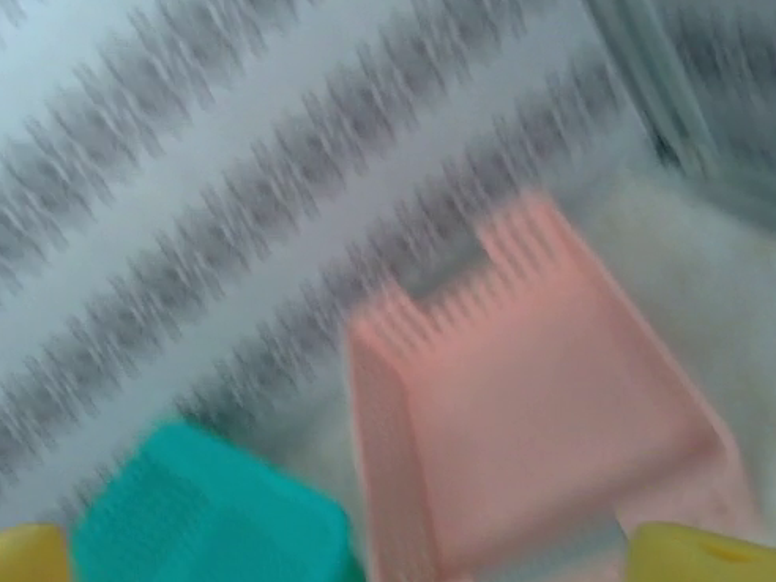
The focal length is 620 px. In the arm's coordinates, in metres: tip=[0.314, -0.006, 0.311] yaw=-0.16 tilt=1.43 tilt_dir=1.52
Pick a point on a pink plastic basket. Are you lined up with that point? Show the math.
Pink plastic basket: at (530, 426)
Going straight down, the gripper lands: below the image
Gap right in the image ≈ -0.050 m
Gap up in the image ≈ 0.270 m
Image right, in the arm's axes = (cos(yaw), sin(yaw)) = (cos(-0.16), sin(-0.16)) = (0.987, -0.159)
Image up, in the arm's axes = (-sin(yaw), cos(yaw)) = (0.159, 0.987)
Move = gap right · image right + gap up · image up = -0.050 · (0.987, -0.159) + 0.270 · (0.159, 0.987) = (-0.006, 0.274) m
New position = tip + move = (0.314, -0.006) + (-0.006, 0.274) = (0.308, 0.268) m
Length of the move = √((-0.006)² + 0.274²) = 0.274 m
Lined up (within 0.02 m)? 0.274 ≥ 0.02, so no
